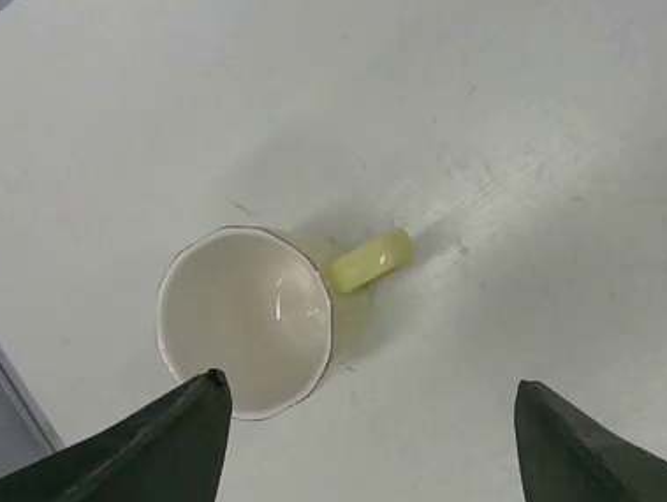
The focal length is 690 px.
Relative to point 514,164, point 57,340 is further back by 8.1 cm.
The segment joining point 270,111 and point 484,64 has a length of 12.5 cm.
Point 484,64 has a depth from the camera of 38.0 cm.
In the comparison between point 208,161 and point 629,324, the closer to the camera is point 629,324.
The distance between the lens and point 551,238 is 37.2 cm.
